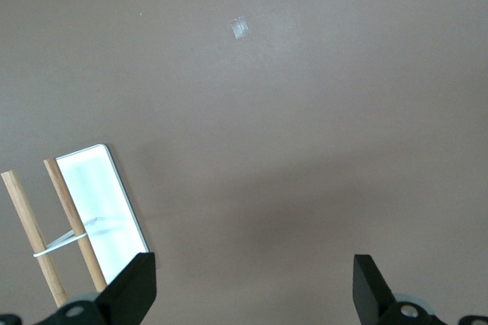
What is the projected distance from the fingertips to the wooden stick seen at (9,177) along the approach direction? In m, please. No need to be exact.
0.27 m along the approach axis.
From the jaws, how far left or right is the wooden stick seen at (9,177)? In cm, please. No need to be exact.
Estimate: 34 cm left.
